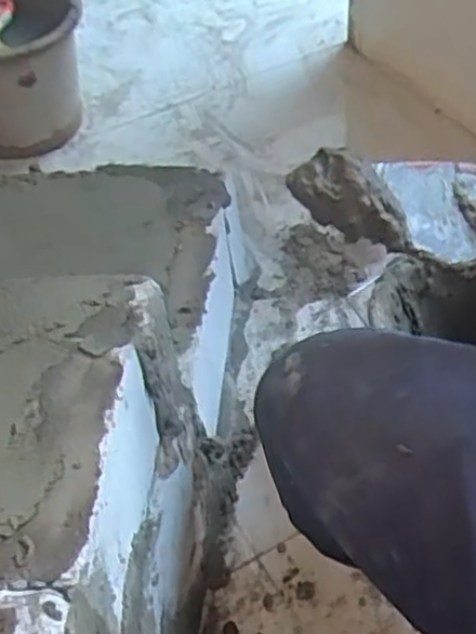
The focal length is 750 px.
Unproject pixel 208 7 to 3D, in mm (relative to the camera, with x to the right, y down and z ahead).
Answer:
(-55, -590, 1526)

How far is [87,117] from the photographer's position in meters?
1.294

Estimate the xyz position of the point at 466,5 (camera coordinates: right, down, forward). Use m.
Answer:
(0.354, -0.475, 1.201)

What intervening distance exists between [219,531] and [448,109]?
809mm

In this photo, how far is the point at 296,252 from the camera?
1045mm

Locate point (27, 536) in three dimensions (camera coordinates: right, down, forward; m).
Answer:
(-0.121, 0.127, 0.426)

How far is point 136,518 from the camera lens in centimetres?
52.4

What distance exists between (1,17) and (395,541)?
1067mm

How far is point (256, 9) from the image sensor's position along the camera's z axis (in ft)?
5.006

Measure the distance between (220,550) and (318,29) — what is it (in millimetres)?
1080

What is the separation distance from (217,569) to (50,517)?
0.333m

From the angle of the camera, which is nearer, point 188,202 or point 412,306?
point 412,306

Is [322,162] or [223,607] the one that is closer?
[322,162]

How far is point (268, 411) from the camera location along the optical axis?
56.8 centimetres

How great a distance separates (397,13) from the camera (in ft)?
4.036

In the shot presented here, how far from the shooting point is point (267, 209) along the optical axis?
1.106 metres

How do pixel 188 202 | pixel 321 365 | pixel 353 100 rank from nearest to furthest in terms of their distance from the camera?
pixel 321 365 → pixel 188 202 → pixel 353 100

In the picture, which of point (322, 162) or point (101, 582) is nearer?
point (101, 582)

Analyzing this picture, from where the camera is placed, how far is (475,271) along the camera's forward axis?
0.501 metres

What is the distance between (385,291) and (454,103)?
604mm

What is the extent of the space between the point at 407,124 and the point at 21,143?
0.615 meters

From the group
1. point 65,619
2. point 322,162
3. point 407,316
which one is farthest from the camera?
point 407,316

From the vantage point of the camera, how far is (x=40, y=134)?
4.055 feet
